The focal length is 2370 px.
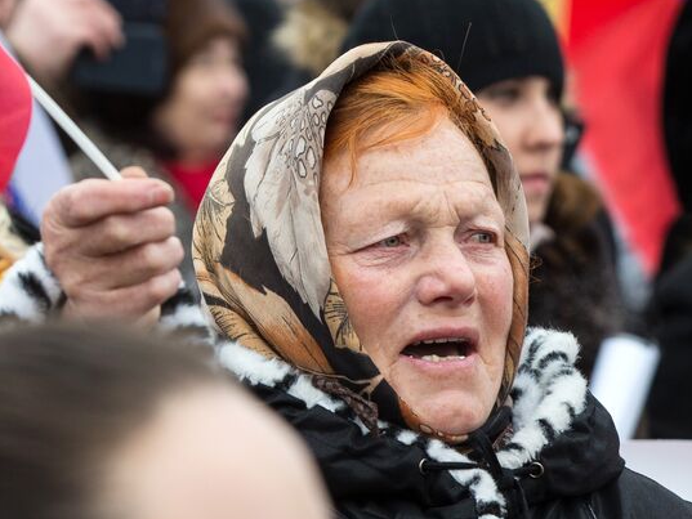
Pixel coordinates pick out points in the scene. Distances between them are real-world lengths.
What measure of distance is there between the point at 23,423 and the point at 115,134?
13.4 ft

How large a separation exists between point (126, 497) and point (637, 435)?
323 cm

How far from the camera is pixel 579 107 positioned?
6.53 m

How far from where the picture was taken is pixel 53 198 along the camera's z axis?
316 cm

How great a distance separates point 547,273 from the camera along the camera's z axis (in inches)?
186

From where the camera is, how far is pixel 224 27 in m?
6.13

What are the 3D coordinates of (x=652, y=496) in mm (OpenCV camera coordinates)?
(410, 317, 3150)

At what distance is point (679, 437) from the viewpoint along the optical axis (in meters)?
4.71

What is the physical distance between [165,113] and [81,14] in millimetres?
561

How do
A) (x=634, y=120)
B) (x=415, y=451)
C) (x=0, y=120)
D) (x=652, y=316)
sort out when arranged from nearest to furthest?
(x=415, y=451) < (x=0, y=120) < (x=652, y=316) < (x=634, y=120)

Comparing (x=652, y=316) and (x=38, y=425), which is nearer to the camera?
(x=38, y=425)

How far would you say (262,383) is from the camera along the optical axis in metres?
2.94

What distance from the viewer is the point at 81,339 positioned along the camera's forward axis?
69.9 inches

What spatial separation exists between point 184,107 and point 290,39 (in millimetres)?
869

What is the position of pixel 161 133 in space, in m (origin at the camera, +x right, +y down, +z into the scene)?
(-0.46, -0.31, 5.91)

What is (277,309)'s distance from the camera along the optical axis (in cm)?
304

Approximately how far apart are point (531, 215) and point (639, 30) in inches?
87.2

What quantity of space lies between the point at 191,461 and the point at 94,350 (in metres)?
0.13

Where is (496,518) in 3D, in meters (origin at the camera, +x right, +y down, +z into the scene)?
(0.18, 0.32, 2.88)

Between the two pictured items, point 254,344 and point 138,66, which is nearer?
point 254,344

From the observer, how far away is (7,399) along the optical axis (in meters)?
1.71

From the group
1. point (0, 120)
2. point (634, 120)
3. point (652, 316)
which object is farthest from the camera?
point (634, 120)

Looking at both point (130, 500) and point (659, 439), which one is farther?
point (659, 439)
